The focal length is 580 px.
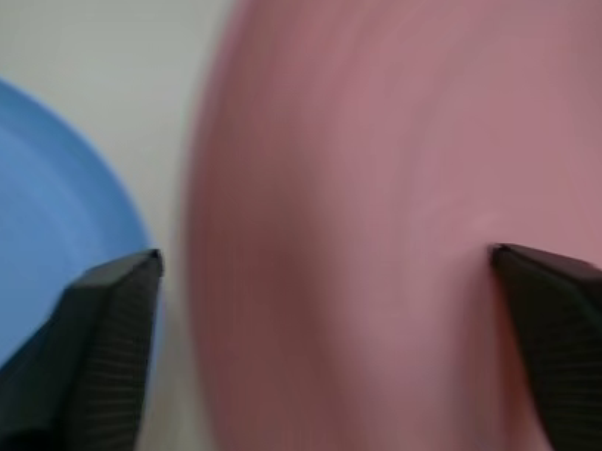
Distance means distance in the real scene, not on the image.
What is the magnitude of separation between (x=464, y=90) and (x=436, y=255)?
0.032 m

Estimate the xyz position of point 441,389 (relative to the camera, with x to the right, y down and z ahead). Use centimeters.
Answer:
(2.5, 3.0, 10.7)

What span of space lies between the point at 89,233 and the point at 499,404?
0.166 meters

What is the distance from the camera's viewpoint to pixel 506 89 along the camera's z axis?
0.113 m

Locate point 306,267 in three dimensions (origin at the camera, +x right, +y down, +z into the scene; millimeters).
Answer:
(1, 7, 103)

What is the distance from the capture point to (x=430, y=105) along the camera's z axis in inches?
4.30

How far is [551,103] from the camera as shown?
11.5 cm

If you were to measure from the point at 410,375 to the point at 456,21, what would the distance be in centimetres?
6.6

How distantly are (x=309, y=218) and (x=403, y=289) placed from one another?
0.82 inches

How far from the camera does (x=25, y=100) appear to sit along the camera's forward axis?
0.229 metres

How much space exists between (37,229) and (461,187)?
0.536ft

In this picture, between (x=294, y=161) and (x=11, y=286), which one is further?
(x=11, y=286)

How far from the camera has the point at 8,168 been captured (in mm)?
216

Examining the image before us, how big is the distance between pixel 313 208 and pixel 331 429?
0.039 metres

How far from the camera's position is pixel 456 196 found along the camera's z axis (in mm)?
109

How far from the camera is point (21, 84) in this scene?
9.52 inches

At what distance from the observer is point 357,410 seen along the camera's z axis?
105 mm

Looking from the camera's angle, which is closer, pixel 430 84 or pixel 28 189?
pixel 430 84

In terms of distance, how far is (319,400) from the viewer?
10.3cm

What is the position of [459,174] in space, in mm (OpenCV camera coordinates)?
(29, -9, 110)

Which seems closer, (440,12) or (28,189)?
(440,12)
